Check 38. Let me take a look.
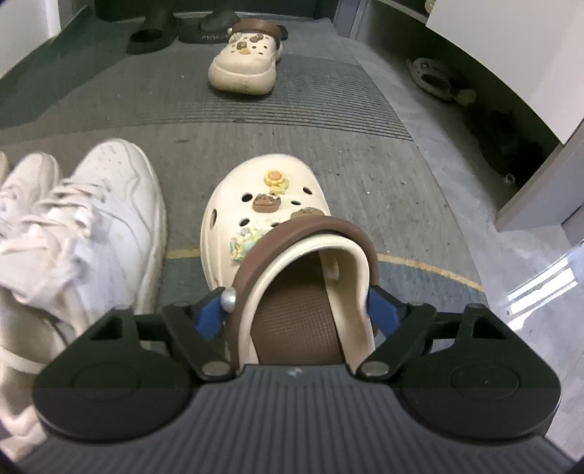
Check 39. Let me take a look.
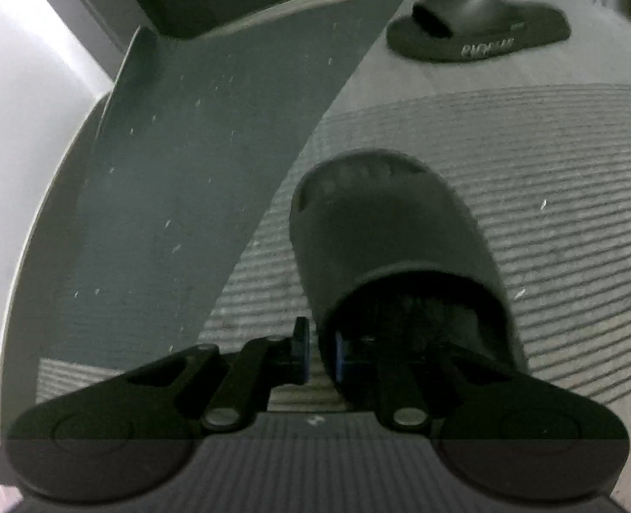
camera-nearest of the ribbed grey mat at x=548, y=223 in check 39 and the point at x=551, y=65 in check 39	the ribbed grey mat at x=548, y=223 in check 39
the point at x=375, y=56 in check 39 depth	379 millimetres
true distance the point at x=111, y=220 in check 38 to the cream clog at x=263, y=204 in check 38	116 millimetres
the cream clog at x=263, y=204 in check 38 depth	145 millimetres
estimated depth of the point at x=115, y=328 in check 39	307 millimetres
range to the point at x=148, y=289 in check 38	174 millimetres
